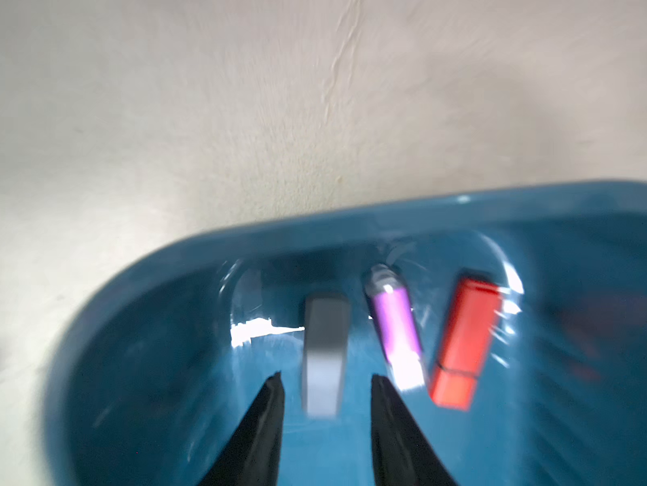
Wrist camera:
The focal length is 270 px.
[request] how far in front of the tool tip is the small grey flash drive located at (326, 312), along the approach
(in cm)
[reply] 2 cm.
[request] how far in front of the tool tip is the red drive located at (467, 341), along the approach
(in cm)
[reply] 2 cm.
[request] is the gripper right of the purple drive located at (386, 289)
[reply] Nope.
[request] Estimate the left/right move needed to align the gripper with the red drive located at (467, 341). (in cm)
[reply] 6 cm to the right.
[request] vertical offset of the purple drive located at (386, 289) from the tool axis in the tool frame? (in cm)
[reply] 2 cm up.
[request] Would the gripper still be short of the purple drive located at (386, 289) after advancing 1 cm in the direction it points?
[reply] Yep.
